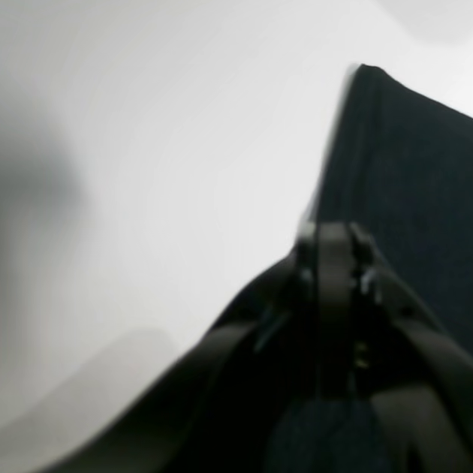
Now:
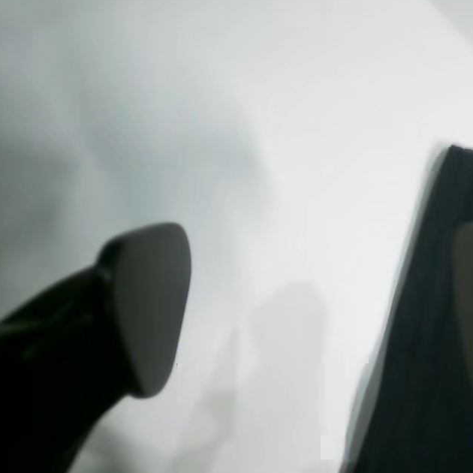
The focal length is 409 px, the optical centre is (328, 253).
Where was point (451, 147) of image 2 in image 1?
[361, 66]
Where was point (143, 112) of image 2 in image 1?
[123, 26]
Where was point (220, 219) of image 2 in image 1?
[189, 107]
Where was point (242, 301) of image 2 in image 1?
[207, 166]
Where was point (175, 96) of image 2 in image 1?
[150, 16]
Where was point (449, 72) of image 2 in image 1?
[365, 18]
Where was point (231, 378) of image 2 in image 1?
[200, 220]
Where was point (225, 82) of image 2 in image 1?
[191, 10]
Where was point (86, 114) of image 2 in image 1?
[75, 23]
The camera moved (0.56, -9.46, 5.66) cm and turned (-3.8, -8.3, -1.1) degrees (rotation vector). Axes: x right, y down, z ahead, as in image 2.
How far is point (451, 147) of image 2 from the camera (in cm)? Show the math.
Same point in image 1: (361, 66)
Lens distortion: small
With the camera's turn undone = (361, 66) rotated by (3.8, 8.3, 1.1) degrees = (428, 28)
Parallax in y = 28 - 147 = -119 px
Pixels from centre = 28 - 253 = -225 px
Depth = (focal length * move down - pixels from centre * move ahead) / parallax = (409 * (-9.46) - (-225) * 5.66) / (-119) = (-3869.14 - (-1273.5)) / (-119) = -2595.64 / (-119) = 21.8 cm
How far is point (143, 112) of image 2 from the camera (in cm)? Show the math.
Same point in image 1: (123, 26)
Lens distortion: small
With the camera's turn undone = (123, 26) rotated by (3.8, 8.3, 1.1) degrees = (191, 1)
Parallax in y = 1 - 112 = -111 px
Pixels from centre = 1 - 253 = -252 px
Depth = (focal length * move down - pixels from centre * move ahead) / parallax = (409 * (-9.46) - (-252) * 5.66) / (-111) = (-3869.14 - (-1426.32)) / (-111) = -2442.82 / (-111) = 22.0 cm
